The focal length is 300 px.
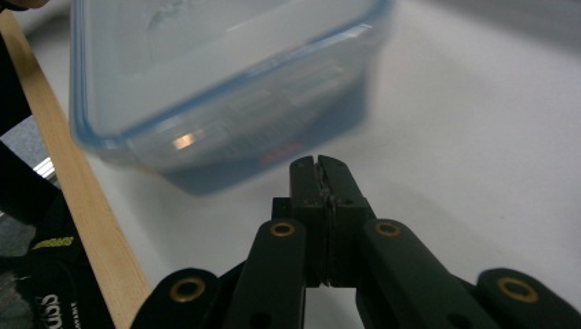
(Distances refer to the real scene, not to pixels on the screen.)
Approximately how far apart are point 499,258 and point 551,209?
0.031 m

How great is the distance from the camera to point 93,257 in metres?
0.158

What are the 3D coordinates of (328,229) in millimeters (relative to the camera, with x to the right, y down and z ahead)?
(10, 17, 78)

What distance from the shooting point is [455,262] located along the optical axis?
4.71 inches

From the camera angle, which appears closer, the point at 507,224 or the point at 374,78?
the point at 507,224

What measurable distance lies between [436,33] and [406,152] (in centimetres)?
8.4

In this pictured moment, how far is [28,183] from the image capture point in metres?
0.373

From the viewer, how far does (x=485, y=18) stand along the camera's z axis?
0.173 metres

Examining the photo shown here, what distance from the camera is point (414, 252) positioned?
0.202ft

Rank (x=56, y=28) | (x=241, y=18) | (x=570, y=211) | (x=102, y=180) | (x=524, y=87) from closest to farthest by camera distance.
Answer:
(x=570, y=211) < (x=524, y=87) < (x=102, y=180) < (x=241, y=18) < (x=56, y=28)

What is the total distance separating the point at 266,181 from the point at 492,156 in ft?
0.353

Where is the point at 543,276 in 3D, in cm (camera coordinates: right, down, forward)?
(9.5, 4.2, 11.1)

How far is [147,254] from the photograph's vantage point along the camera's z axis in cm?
15.1

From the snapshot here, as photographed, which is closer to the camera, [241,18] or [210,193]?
[210,193]

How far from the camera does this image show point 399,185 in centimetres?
13.9

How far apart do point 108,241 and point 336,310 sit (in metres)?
0.125

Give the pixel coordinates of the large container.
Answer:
(218, 89)

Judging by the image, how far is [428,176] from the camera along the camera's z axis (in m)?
0.138
